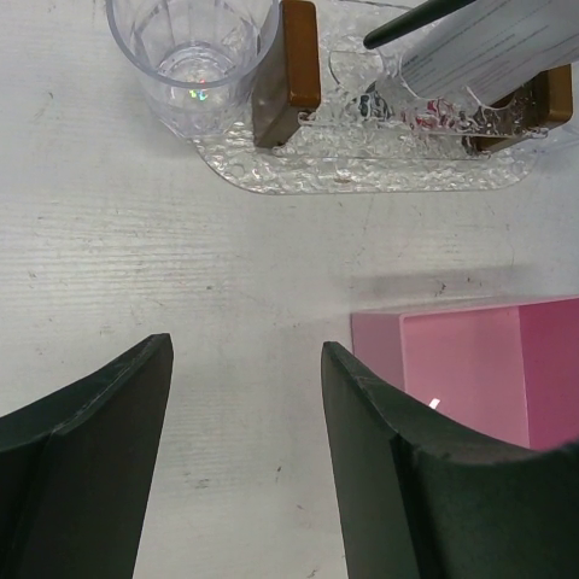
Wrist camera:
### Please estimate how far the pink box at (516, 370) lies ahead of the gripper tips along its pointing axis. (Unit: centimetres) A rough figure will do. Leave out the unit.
11

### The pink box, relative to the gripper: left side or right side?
right

